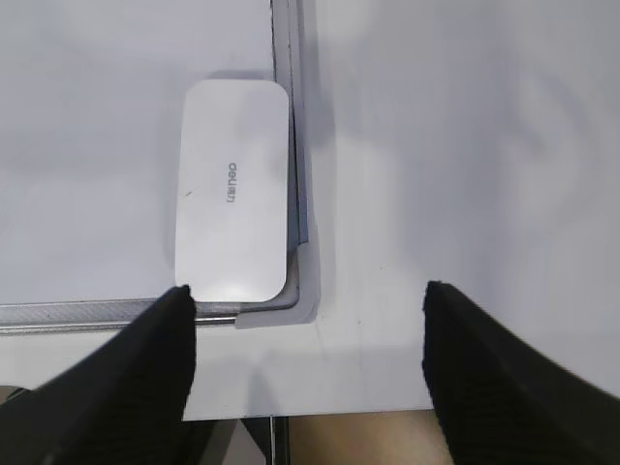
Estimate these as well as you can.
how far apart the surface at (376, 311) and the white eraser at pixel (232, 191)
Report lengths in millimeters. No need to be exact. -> Close to 109 millimeters.
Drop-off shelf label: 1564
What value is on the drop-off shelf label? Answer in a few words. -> The label is 1564.
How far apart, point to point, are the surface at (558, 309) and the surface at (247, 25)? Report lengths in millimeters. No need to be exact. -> Around 256 millimeters, point to point.
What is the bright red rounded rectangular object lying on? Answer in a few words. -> It's white, not red.
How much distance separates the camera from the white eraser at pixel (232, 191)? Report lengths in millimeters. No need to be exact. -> I'd say 260 millimeters.
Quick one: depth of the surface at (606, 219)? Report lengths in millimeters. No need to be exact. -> Maybe 293 millimeters.
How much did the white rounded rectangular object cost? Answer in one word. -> Unknown
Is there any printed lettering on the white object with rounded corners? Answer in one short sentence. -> Yes, there is lettering printed on it.
